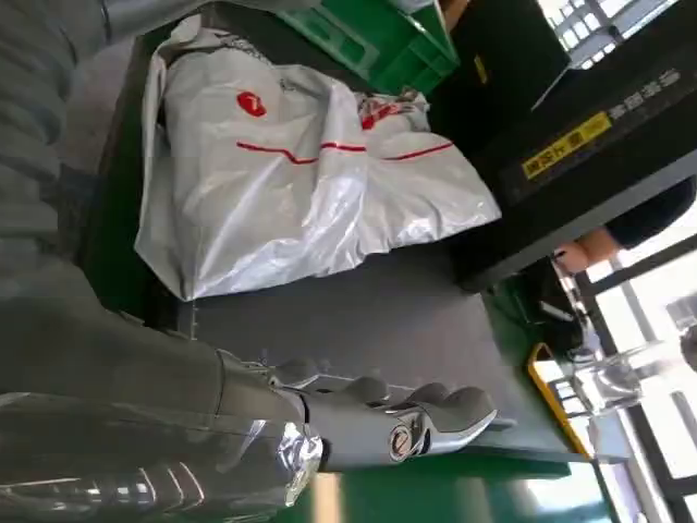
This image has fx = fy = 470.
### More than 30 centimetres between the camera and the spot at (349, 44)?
yes

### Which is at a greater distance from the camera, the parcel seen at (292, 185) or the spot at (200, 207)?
the parcel seen at (292, 185)

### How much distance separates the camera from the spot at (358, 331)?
38.6 centimetres

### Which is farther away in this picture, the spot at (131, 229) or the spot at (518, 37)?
the spot at (518, 37)

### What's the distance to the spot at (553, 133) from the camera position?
50.4 centimetres

